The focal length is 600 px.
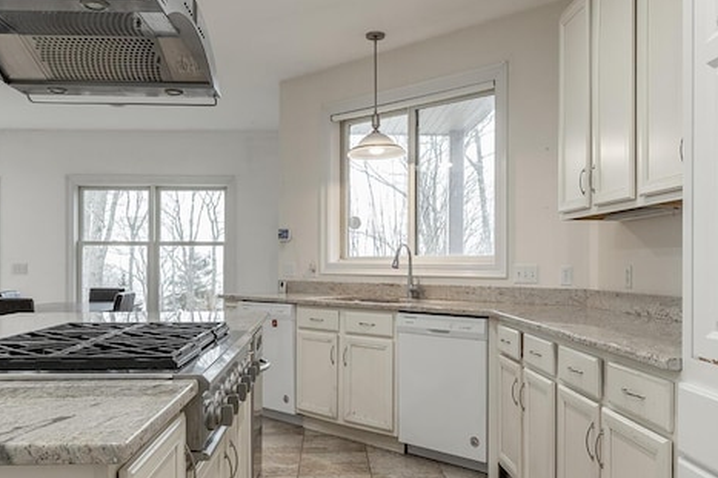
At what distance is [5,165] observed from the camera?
21.4 ft

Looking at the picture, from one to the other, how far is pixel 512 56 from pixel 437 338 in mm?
1732

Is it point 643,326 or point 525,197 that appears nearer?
point 643,326

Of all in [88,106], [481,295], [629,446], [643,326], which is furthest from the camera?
[88,106]

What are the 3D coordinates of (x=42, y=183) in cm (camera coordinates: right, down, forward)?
(-344, -60, 653)

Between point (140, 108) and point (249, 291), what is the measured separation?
87.6 inches

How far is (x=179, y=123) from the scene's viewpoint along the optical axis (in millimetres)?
6307

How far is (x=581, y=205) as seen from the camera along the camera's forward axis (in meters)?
2.59

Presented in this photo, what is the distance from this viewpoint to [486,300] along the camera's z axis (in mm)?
3650

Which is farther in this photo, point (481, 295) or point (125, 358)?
point (481, 295)

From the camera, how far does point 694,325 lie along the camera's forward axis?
1445 millimetres

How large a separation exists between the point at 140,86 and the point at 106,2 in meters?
0.67

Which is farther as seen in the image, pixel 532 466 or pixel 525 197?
pixel 525 197

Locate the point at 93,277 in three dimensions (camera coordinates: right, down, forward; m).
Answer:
(-2.94, 0.43, 6.59)

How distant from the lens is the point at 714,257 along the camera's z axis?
1370mm

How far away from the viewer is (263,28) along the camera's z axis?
153 inches

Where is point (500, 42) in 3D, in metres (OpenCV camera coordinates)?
(0.85, -1.18, 3.68)

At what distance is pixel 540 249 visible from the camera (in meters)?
3.42

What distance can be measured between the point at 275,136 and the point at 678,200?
5188mm

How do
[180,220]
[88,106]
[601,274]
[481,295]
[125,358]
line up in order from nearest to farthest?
1. [125,358]
2. [601,274]
3. [481,295]
4. [88,106]
5. [180,220]

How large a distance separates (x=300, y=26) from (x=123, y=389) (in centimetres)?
316

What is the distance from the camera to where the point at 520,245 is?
352 cm

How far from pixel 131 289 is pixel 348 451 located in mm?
4000
